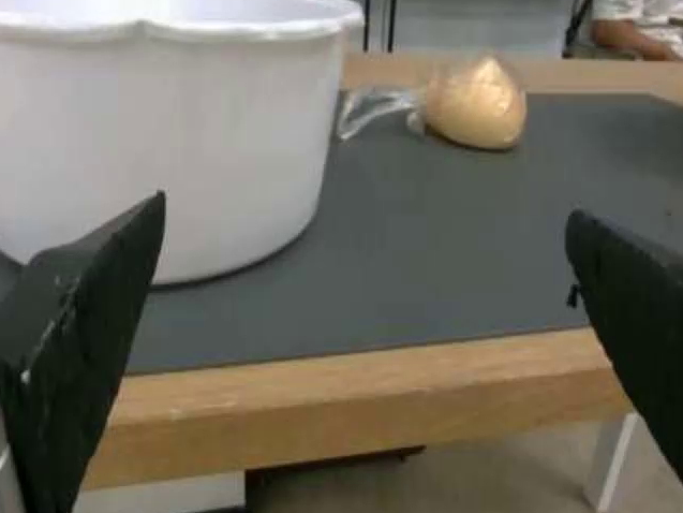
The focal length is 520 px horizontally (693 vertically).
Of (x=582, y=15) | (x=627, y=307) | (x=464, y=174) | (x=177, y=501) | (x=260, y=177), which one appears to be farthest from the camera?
(x=582, y=15)

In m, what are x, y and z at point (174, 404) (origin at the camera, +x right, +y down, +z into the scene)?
(-0.064, 0.042, 0.198)

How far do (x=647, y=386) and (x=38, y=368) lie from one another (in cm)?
10.8

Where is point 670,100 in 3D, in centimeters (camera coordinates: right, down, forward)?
(42.6, -15.2, 67.7)

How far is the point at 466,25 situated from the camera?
3.143 m

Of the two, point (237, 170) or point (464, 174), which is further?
point (464, 174)

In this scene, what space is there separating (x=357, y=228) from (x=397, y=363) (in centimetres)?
9.9

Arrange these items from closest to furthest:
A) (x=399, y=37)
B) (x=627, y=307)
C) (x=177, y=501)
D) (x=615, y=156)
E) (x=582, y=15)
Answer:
(x=627, y=307), (x=615, y=156), (x=177, y=501), (x=582, y=15), (x=399, y=37)

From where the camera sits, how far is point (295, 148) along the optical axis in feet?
0.824

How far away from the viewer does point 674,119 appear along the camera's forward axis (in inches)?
23.27

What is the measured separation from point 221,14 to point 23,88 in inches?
7.80

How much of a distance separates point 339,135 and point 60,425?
1.215 ft

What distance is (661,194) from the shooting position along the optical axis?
400mm

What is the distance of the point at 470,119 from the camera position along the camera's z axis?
428 mm

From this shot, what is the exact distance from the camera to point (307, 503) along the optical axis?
3.835 ft

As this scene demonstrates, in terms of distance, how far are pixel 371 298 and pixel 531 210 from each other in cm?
15.3

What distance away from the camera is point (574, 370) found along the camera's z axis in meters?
0.234

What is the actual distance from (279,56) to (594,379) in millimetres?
176

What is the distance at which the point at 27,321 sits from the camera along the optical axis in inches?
3.21

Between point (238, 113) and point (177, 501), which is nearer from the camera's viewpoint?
point (238, 113)

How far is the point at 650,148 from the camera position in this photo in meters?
0.497

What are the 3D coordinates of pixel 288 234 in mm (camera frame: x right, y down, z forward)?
(-28, -9, 278)

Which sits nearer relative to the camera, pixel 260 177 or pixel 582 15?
pixel 260 177
